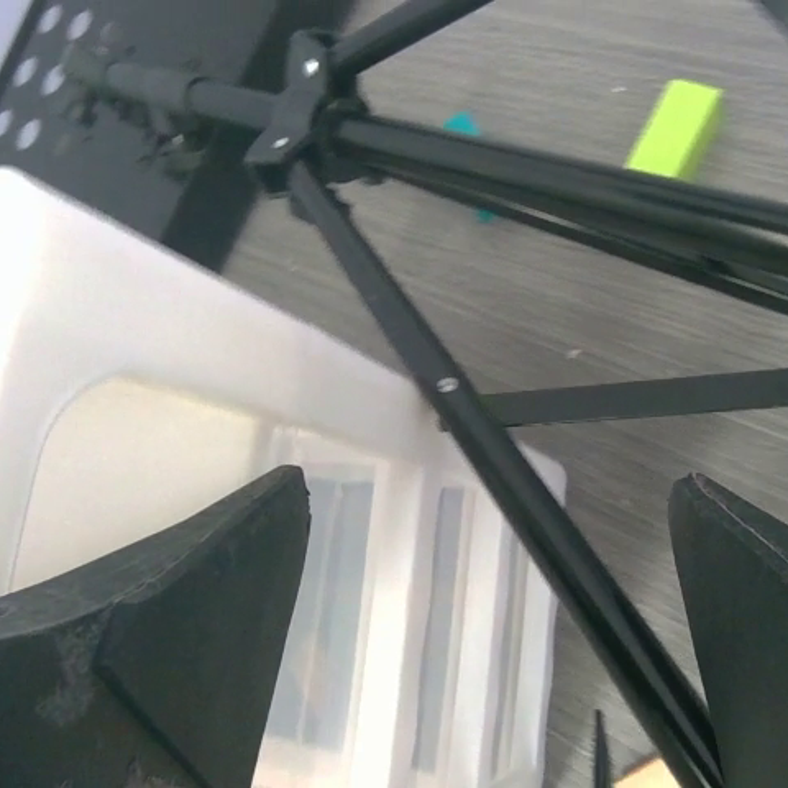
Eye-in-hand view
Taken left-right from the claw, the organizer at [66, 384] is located 2.5 inches to the left.
